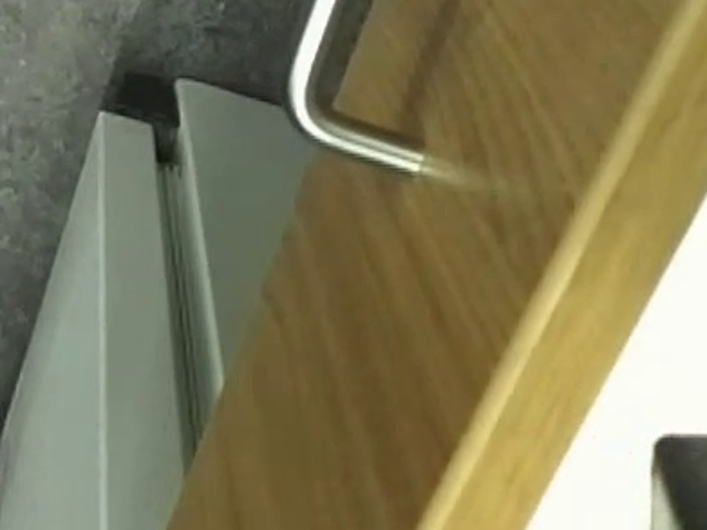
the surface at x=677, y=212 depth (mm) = 196
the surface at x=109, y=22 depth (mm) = 1035
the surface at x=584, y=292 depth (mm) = 201
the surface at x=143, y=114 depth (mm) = 959
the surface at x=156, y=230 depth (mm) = 797
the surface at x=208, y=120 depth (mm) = 989
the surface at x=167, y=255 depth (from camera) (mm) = 800
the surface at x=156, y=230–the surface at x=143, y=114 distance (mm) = 185
